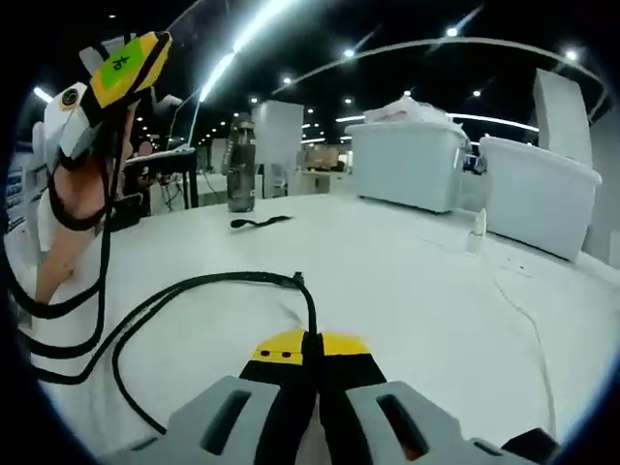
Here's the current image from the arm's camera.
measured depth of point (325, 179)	367.6 centimeters
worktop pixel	(406, 282)
